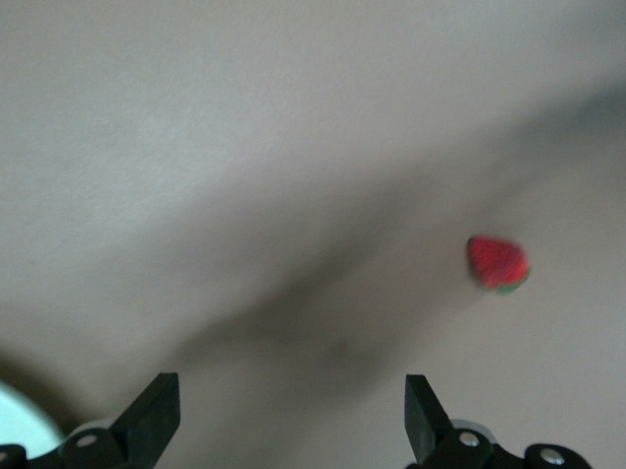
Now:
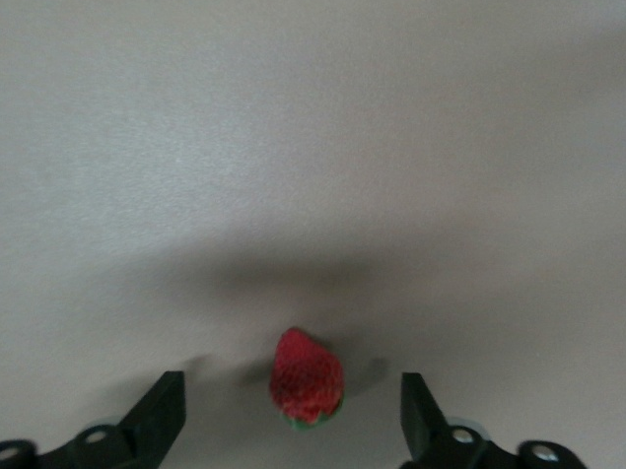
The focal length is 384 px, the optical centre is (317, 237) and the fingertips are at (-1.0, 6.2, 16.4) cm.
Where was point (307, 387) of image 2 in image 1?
[505, 266]
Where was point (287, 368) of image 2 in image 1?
[489, 262]
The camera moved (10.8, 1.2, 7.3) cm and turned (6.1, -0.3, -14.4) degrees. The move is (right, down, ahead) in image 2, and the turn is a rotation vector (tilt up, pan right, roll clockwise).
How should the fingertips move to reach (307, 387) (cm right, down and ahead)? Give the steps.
Match in image 1: (505, 266)
Lens distortion: small
With the camera's turn undone = (505, 266) rotated by (-6.1, 0.3, 14.4) degrees = (493, 355)
Shift in x = 493 - 307 = 186 px
Pixels from centre = 493 - 317 = 176 px
Depth = (focal length * move right - pixels from centre * move ahead) / shift = (384 * 10.8 - 176 * 7.3) / 186 = (4147.2 - 1284.8) / 186 = 2862.4 / 186 = 15.4 cm
Right of the camera = (x - centre x) * depth / focal length = (307 - 317) * 15.4 / 384 = -0.4 cm
Down from the camera = (y - centre y) * depth / focal length = (387 - 237) * 15.4 / 384 = 6.0 cm
Offset = (right, down, depth) - fingertips = (-0.4, 6.0, 15.4) - (-1.0, 6.2, 16.4) = (0.6, -0.2, -1.0) cm
Would the fingertips close on that exact spot? yes
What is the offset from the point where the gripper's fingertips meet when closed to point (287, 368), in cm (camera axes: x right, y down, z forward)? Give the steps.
Match in image 1: (489, 262)
Lens distortion: small
With the camera's turn undone = (489, 262) rotated by (-6.1, 0.3, 14.4) degrees = (478, 347)
Shift in x = 478 - 287 = 191 px
Pixels from centre = 478 - 317 = 161 px
Depth = (focal length * move right - pixels from centre * move ahead) / shift = (384 * 10.8 - 161 * 7.3) / 191 = (4147.2 - 1175.3) / 191 = 2971.9 / 191 = 15.6 cm
Right of the camera = (x - centre x) * depth / focal length = (287 - 317) * 15.6 / 384 = -1.2 cm
Down from the camera = (y - centre y) * depth / focal length = (368 - 237) * 15.6 / 384 = 5.3 cm
Offset = (right, down, depth) - fingertips = (-1.2, 5.3, 15.6) - (-1.0, 6.2, 16.4) = (-0.2, -0.9, -0.8) cm
Would the fingertips close on that exact spot? yes
